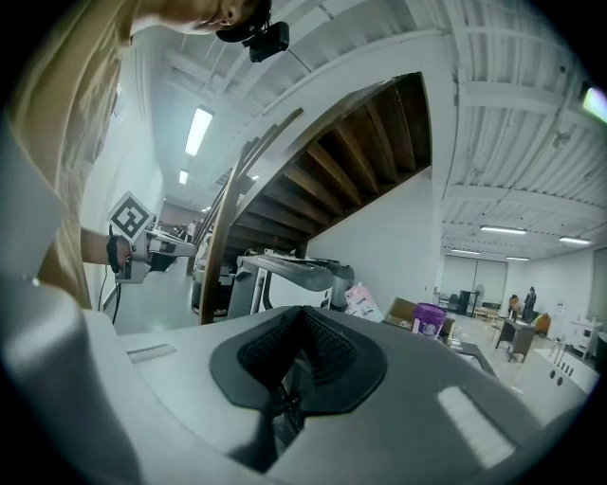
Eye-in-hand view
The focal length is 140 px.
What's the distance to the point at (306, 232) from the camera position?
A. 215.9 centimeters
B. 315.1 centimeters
A
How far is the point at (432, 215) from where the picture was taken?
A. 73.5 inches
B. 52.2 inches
B
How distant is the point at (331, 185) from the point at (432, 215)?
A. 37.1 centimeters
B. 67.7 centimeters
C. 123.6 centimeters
C
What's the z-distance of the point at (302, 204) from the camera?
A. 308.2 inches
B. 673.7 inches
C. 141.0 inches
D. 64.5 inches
D
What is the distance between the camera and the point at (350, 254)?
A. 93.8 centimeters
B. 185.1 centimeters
B
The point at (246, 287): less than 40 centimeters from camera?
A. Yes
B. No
B
